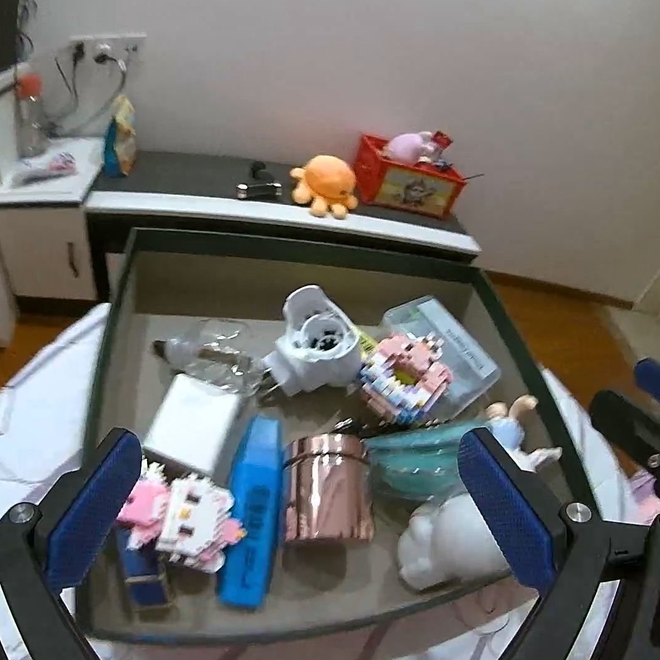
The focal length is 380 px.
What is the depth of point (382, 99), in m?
1.080
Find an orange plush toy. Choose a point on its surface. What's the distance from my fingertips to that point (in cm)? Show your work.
Where the fingertips would meet: pixel (296, 420), depth ≈ 13.1 cm
Orange plush toy: pixel (328, 179), depth ≈ 97.2 cm
Forward = object depth - fingertip depth = 97.2 - 13.1 = 84.1 cm
Right of the fingertips ≈ 8.4 cm
Down from the fingertips ≈ -41.2 cm
Distance = √(forward² + right² + down²) = √(84.1² + 8.4² + (-41.2)²) = 94.0 cm
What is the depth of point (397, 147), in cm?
107.3
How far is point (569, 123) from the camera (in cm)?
116.0
